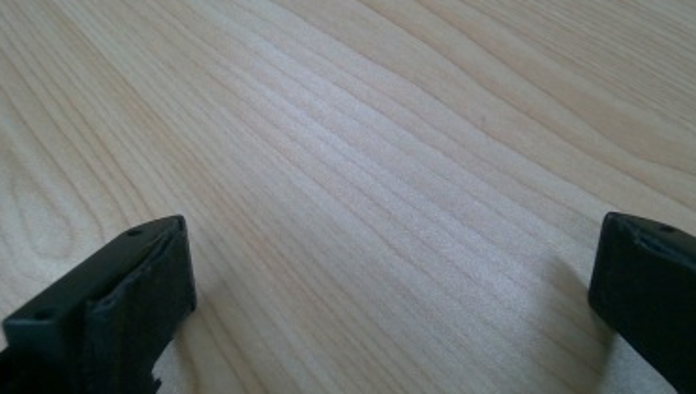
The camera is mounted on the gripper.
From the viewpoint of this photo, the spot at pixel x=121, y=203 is 10.7 cm away.
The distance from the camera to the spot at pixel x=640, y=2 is 14.2 cm.
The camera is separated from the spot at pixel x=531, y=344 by 9.0 cm.
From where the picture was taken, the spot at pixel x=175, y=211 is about 10.6 cm away.
